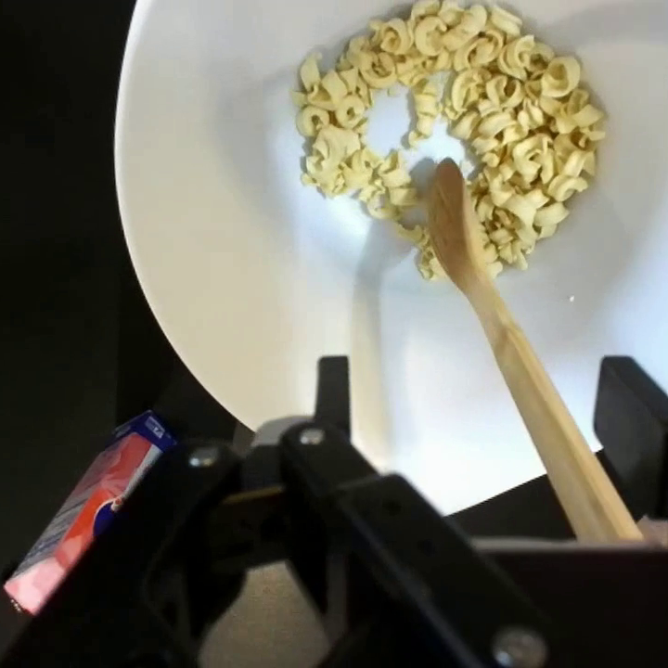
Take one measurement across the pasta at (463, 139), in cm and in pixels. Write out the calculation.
Real size ≈ 14.8 cm
Endpoints: (346, 48), (564, 218)
Size in pixels = √((564 - 346)² + (218 - 48)²) = 276 px
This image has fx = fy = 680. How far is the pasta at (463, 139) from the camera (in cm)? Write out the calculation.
Depth = focal length · real size / size in pixels = 680 · 14.8 / 276 = 36.5 cm
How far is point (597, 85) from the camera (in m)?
0.342
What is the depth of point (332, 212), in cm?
37.5
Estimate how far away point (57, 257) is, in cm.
48.7
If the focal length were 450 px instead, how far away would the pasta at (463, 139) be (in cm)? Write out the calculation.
Depth = focal length · real size / size in pixels = 450 · 14.8 / 276 = 24.1 cm
